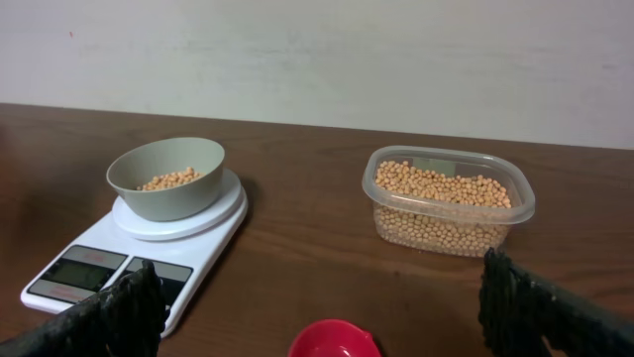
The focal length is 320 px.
Suppose you drive the end effector forward by 22 centimetres. Would you still come up short of the bowl at (168, 155)?
=> Yes
What is the remaining forward travel for the fingers to reach the scale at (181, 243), in centimeters? No need to be exact. Just the number.
=> 19
How much do the fingers need to go left or right to get in line with the bowl at (168, 155), in centimeters? No need to be exact.
=> 18 to the left
From the wrist camera, does the scale show up left or right of the gripper?
=> left
